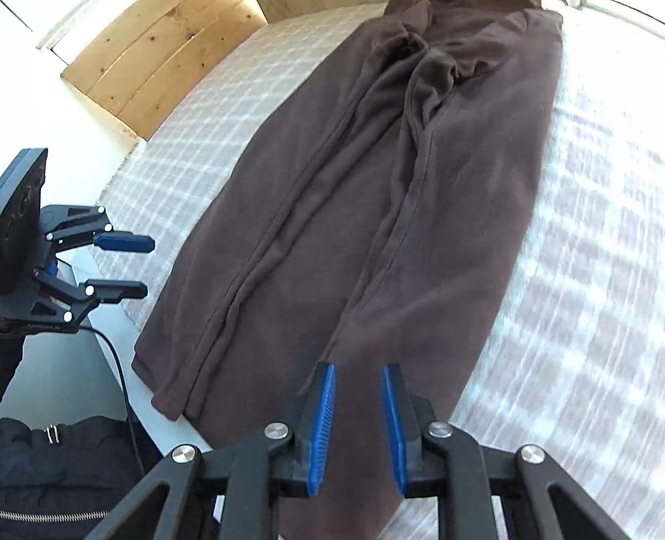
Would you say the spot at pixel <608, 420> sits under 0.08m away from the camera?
No

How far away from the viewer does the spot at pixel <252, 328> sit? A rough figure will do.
0.19m

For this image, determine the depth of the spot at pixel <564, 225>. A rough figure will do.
0.16m

